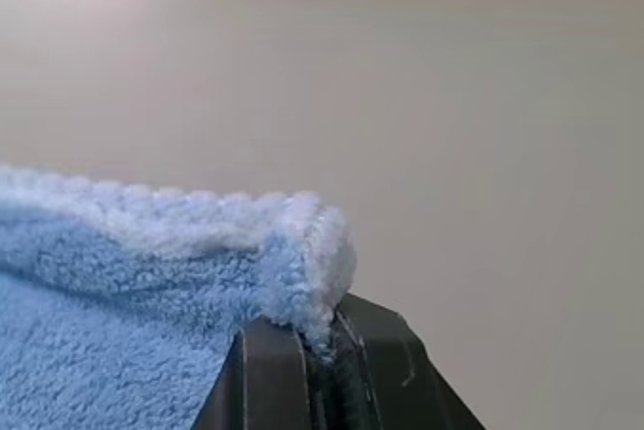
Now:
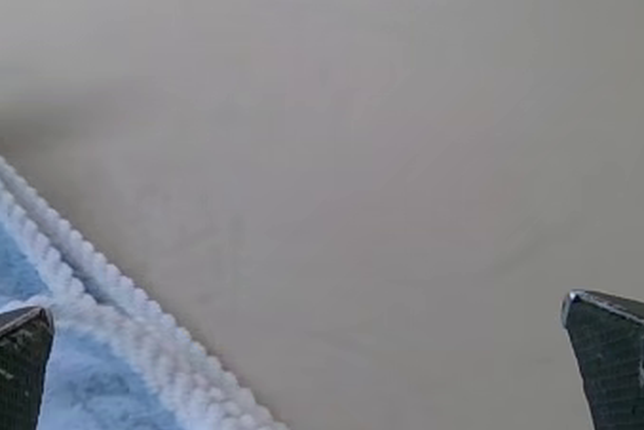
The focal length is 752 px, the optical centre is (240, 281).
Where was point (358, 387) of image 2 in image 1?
hidden
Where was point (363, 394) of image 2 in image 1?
hidden
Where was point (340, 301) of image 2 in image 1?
hidden
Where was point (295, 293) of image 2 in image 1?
hidden
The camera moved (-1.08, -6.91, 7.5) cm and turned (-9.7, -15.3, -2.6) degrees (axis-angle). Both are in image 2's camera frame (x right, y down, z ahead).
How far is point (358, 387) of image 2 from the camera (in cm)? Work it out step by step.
Same point in image 1: hidden, so can't triangulate
Depth by eye: about 18.4 cm
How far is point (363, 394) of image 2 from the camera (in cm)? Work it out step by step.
Same point in image 1: hidden, so can't triangulate
Depth by eye: about 18.2 cm
